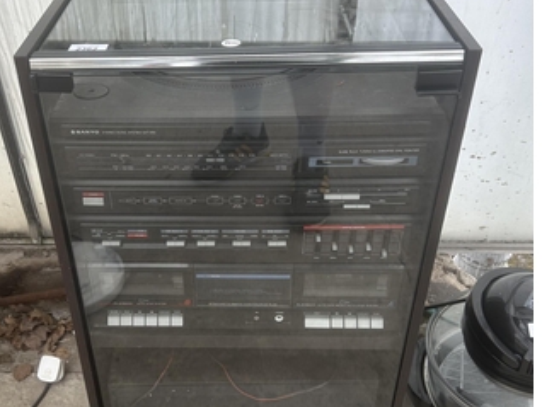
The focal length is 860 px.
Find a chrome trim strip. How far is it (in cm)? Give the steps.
Position in the image: (258, 58)
Edge pixels: (29, 65), (462, 55)
Apparent size = √((462 − 29)² + (65 − 55)²) = 433 px
Actual size ≈ 43.7 cm
Depth = focal length × actual size ÷ apparent size = 860 × 43.7 ÷ 433 = 86.8 cm
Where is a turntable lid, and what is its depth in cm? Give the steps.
Position in the image: (249, 4)
Edge pixels: (65, 7), (426, 0)
Apparent size = √((426 − 65)² + (7 − 0)²) = 361 px
Actual size ≈ 42.8 cm
Depth = focal length × actual size ÷ apparent size = 860 × 42.8 ÷ 361 = 102.0 cm
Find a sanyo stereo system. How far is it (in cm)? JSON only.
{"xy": [247, 205], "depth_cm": 99.4}
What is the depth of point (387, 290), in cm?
106.2
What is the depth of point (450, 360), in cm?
134.0
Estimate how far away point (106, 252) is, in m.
1.043
